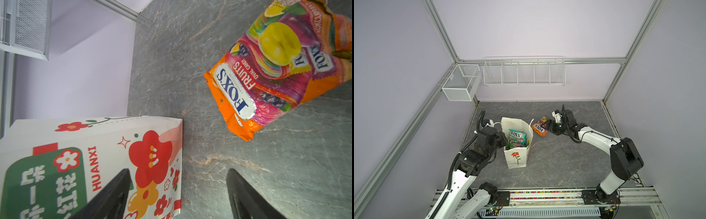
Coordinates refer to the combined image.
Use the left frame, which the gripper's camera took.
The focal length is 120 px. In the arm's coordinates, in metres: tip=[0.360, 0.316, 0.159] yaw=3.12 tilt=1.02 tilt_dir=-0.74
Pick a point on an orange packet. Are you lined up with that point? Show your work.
Orange packet: at (266, 76)
Going straight down, the gripper lands at: (251, 148)
Offset right in the picture ≈ 0.037 m
Offset up in the picture ≈ 0.088 m
Picture right, in the arm's axes = (cos(yaw), sin(yaw)) = (cos(3.12), sin(3.12)) = (-1.000, 0.022)
Picture up, in the arm's axes = (-sin(yaw), cos(yaw)) = (-0.022, -1.000)
Move = offset right × picture right + offset up × picture up = 0.037 × (-1.000, 0.022) + 0.088 × (-0.022, -1.000) = (-0.039, -0.087) m
Goal = tip + move = (0.360, 0.316) + (-0.039, -0.087) = (0.321, 0.229) m
Length of the move = √((-0.039)² + (-0.087)²) = 0.095 m
Lined up (within 0.02 m)? 0.095 ≥ 0.02, so no
